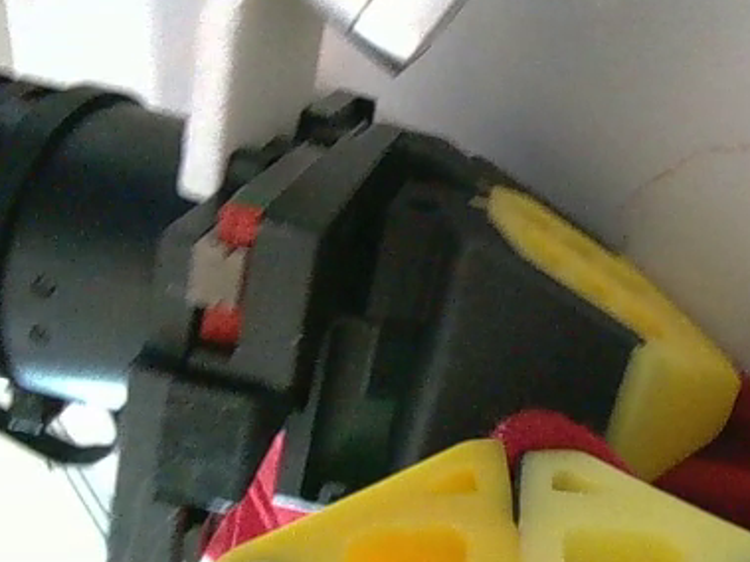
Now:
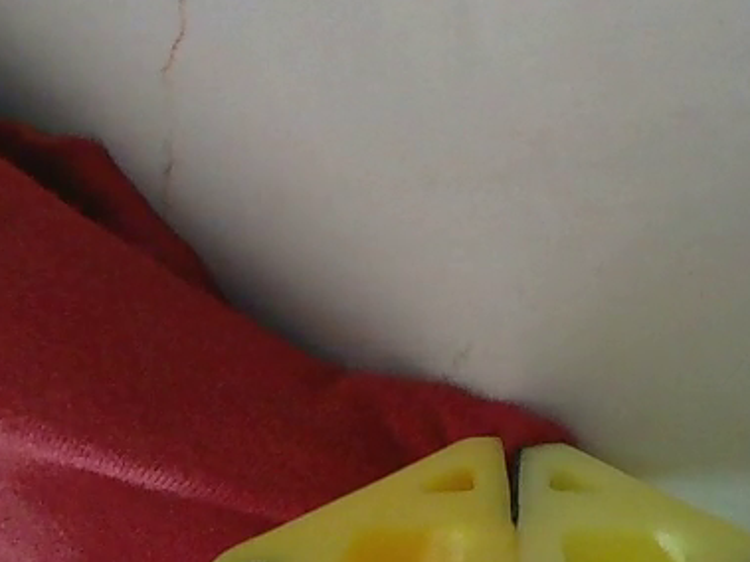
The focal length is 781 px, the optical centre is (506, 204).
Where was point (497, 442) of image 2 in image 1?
on the gripper
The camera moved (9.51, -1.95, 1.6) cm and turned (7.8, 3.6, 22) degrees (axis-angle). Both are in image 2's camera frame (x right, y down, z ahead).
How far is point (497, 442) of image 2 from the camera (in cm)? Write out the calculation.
Same point in image 1: it moves with the camera, so can't triangulate
Depth ≈ 9.1 cm
